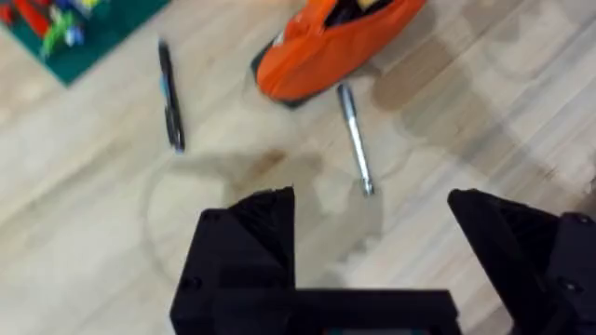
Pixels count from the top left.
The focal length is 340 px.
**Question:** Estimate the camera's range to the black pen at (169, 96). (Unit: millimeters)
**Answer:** 387 mm or so.

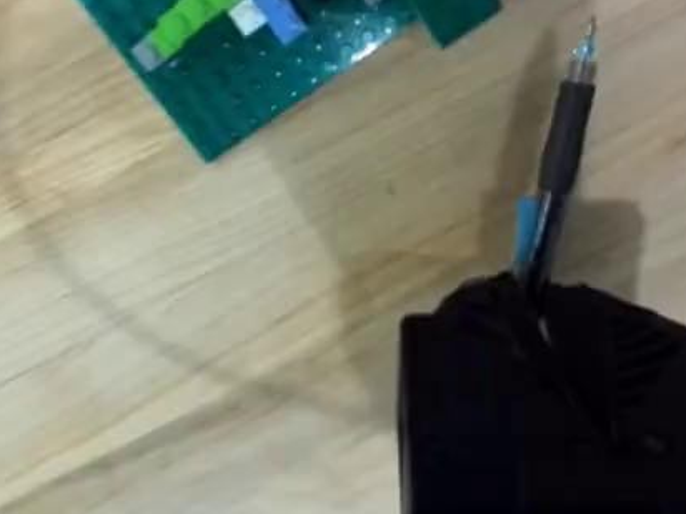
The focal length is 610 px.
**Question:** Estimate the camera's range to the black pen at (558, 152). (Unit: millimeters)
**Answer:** 191 mm or so.

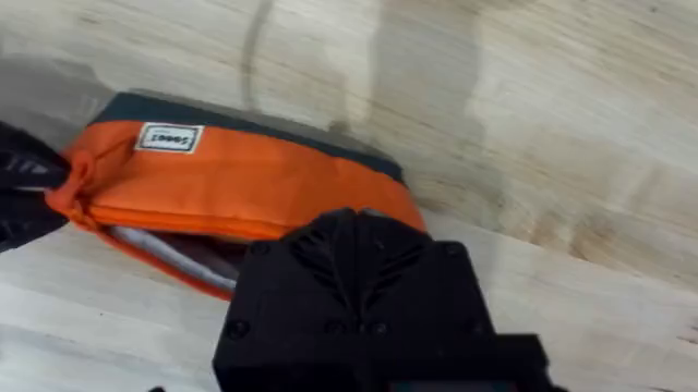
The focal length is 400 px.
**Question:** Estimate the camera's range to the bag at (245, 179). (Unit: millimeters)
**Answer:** 222 mm or so.

